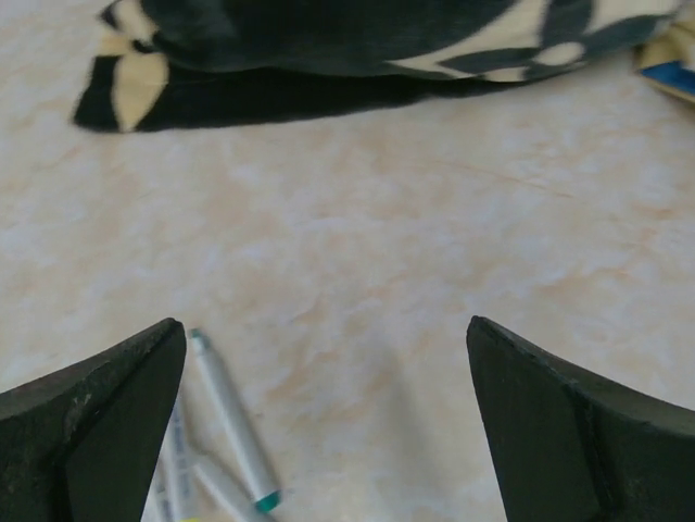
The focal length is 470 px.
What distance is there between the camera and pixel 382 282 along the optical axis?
0.28 metres

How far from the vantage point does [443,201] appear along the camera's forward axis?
0.29 metres

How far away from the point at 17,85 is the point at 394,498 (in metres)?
0.43

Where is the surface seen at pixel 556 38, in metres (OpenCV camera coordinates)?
(0.110, -0.117, 0.248)

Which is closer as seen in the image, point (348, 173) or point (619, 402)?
point (619, 402)

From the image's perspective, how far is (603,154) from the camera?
28.7 cm

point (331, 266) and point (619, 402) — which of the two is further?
point (331, 266)

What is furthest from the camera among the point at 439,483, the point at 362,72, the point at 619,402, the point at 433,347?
the point at 362,72

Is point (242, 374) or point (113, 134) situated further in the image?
point (113, 134)

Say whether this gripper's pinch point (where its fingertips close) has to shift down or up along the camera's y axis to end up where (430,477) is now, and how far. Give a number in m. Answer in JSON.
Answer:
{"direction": "down", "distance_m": 0.091}

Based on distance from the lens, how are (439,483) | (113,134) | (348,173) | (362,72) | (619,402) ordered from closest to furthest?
(619,402) → (439,483) → (362,72) → (348,173) → (113,134)

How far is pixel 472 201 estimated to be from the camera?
0.29 meters

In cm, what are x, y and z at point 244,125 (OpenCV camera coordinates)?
(-7.3, -9.6, 33.4)

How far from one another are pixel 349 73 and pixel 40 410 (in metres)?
0.27

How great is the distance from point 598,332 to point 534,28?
0.534 feet

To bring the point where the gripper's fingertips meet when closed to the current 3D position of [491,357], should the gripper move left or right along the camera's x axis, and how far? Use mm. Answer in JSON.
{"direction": "right", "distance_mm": 46}

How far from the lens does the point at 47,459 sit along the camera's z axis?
76 mm

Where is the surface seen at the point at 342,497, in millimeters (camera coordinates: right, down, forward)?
(-3, 125, 247)

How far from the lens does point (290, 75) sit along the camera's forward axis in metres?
0.33

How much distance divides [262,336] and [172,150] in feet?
0.51

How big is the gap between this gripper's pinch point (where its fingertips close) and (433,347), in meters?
0.13

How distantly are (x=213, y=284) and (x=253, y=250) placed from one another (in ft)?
0.11

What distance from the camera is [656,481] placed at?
63 millimetres

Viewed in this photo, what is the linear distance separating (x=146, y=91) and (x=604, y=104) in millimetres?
318

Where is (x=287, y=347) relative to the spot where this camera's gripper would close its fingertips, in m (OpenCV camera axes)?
(-0.029, 0.030, 0.129)

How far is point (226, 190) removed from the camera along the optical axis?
31.9 centimetres

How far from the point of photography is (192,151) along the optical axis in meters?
0.33
